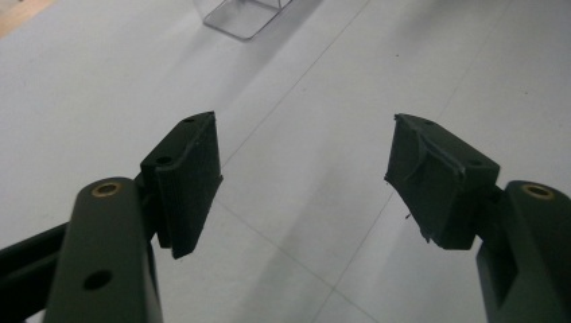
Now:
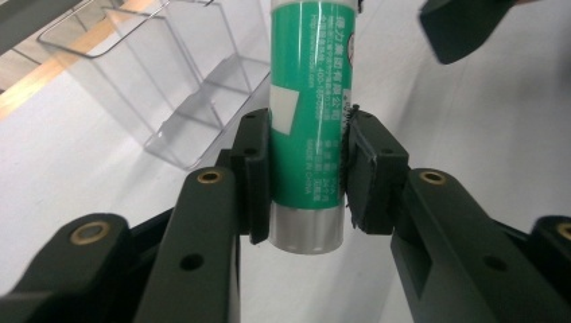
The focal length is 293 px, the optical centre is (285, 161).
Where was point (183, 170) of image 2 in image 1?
[242, 41]
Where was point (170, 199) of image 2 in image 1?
[228, 64]
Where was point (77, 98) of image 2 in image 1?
out of view
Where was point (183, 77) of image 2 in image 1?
out of view
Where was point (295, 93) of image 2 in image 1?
out of view
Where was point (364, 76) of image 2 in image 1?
out of view
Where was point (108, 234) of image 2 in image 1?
on the gripper
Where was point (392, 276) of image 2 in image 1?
hidden
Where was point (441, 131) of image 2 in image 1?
[496, 25]
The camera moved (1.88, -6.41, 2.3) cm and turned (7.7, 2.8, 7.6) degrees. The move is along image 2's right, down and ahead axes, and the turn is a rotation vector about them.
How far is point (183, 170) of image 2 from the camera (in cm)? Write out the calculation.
Same point in image 1: (242, 41)
Lens distortion: small
With the camera's turn undone = (242, 41) rotated by (-7.7, -2.8, -7.6) degrees = (217, 91)
Disparity in y = 91 - 170 = -79 px
Pixels from centre = 91 - 161 = -70 px
Depth = (focal length * move down - pixels from centre * move ahead) / disparity = (293 * (-6.41) - (-70) * 2.3) / (-79) = (-1878.13 - (-161)) / (-79) = -1717.13 / (-79) = 21.7 cm
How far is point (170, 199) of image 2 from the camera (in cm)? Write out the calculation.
Same point in image 1: (228, 64)
Lens distortion: small
With the camera's turn undone = (228, 64) rotated by (-7.7, -2.8, -7.6) degrees = (206, 114)
Disparity in y = 114 - 199 = -85 px
Pixels from centre = 114 - 161 = -47 px
Depth = (focal length * move down - pixels from centre * move ahead) / disparity = (293 * (-6.41) - (-47) * 2.3) / (-85) = (-1878.13 - (-108.1)) / (-85) = -1770.03 / (-85) = 20.8 cm
